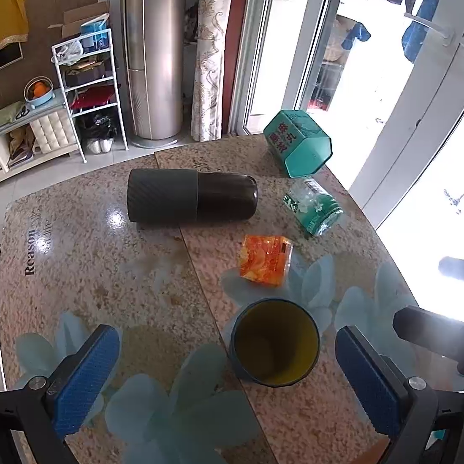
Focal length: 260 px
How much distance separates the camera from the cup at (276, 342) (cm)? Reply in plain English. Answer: Relative to the camera, the cup at (276, 342) sits at a depth of 28.6 cm.
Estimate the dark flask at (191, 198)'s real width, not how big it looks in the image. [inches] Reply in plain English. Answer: The width across the dark flask at (191, 198) works out to 3.0 in.
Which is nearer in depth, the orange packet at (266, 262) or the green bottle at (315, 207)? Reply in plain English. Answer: When the orange packet at (266, 262) and the green bottle at (315, 207) are compared by distance to the camera, the closer is the orange packet.
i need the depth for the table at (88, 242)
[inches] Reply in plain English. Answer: The table at (88, 242) appears at a camera distance of 13.7 in.
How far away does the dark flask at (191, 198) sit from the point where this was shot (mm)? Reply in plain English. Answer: The dark flask at (191, 198) appears at a camera distance of 326 mm.
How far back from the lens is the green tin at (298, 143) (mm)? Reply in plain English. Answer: From the viewpoint of this photo, the green tin at (298, 143) is 385 mm away.
